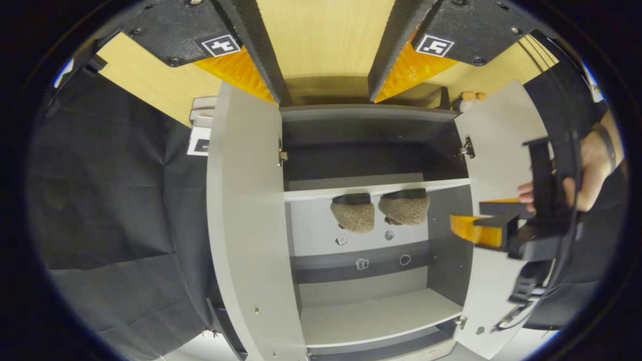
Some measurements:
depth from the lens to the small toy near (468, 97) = 46.2 cm.
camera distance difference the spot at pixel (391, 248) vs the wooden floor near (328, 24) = 38.9 cm.
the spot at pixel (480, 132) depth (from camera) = 35.0 cm.
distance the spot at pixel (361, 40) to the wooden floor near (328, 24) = 8.2 cm.
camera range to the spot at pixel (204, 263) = 83.5 cm.
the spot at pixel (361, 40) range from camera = 30.2 cm.
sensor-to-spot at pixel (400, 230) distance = 65.7 cm.
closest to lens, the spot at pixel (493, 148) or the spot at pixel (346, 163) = The spot at pixel (493, 148).
